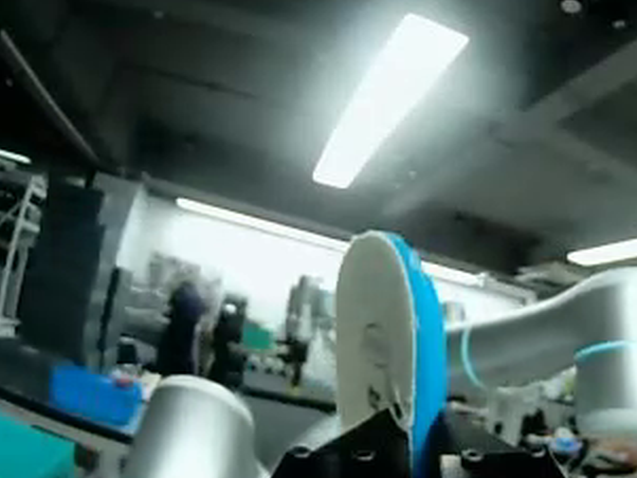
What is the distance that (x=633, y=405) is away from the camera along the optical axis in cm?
32.7

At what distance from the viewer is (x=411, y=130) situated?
3311mm

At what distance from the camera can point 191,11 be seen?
2627 mm

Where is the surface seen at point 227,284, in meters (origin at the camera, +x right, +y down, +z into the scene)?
(-0.950, 0.459, 4.562)

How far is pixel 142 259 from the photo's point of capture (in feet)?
14.912

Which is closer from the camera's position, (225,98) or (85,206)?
(85,206)

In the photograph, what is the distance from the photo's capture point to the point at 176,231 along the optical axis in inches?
184.19

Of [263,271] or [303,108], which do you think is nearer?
[303,108]

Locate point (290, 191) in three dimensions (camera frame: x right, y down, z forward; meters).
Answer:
(-0.296, -0.497, 4.705)

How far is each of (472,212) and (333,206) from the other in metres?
1.439

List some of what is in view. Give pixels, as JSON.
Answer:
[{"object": "insole", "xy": [388, 345]}]

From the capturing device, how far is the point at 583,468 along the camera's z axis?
167.6 centimetres

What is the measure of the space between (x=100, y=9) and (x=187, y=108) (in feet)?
4.473

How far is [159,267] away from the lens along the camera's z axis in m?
4.525

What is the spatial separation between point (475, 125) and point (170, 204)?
3314 millimetres

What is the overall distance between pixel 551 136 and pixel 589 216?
141.1cm

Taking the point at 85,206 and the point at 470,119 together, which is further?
the point at 470,119

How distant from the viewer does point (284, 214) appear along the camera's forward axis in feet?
15.173
